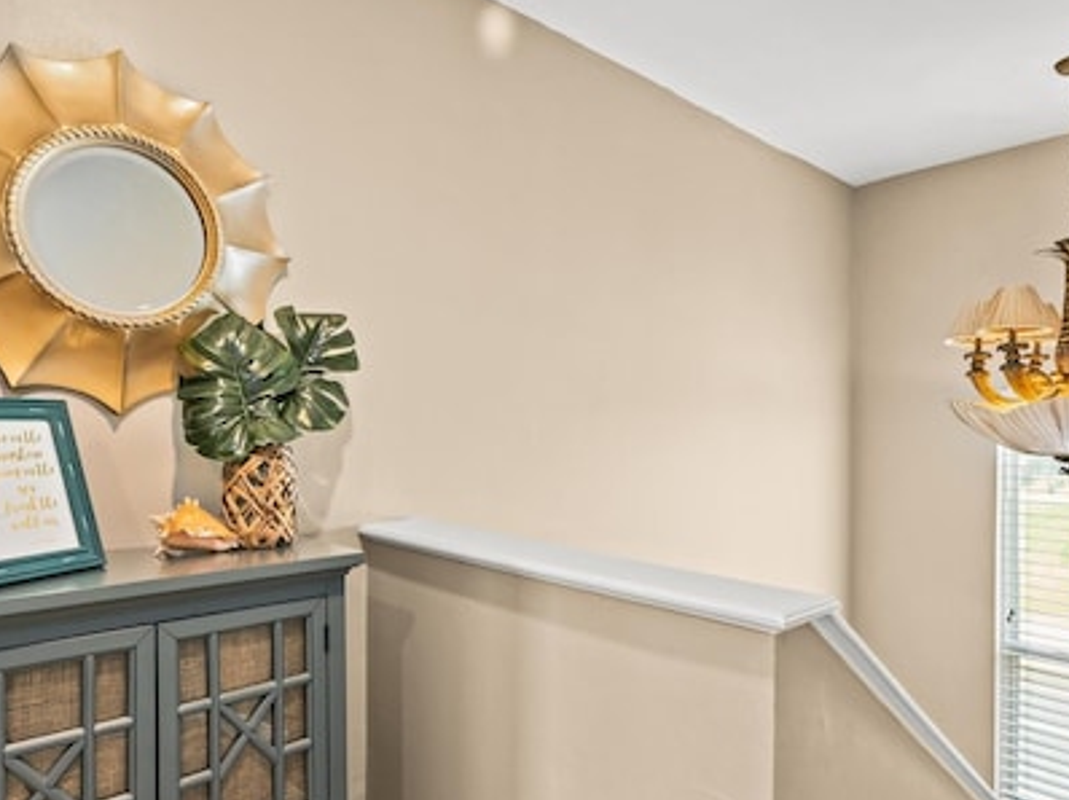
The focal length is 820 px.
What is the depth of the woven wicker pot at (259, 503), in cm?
160.9
